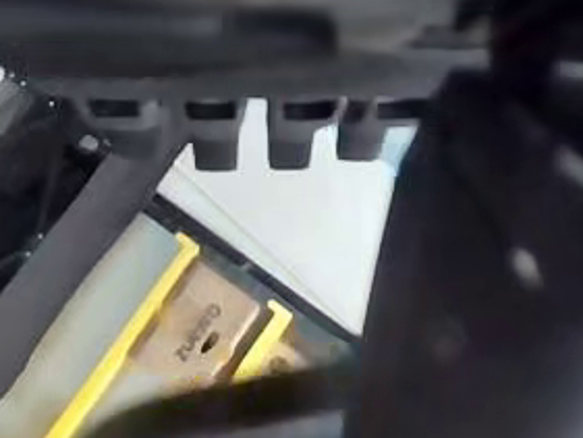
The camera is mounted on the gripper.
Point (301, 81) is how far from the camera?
From the viewpoint of this photo, point (301, 81) is 7.4 cm away.
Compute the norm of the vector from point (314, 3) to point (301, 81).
The Euclidean distance from point (314, 3) to point (301, 81) measures 2.0 cm.
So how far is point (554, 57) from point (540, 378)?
Taking depth into account, point (554, 57) and point (540, 378) are 2.6 cm apart.
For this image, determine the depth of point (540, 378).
The depth of point (540, 378) is 5.1 cm.
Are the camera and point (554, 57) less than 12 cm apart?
Yes.
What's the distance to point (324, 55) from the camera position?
The photo places point (324, 55) at a depth of 6.6 cm.
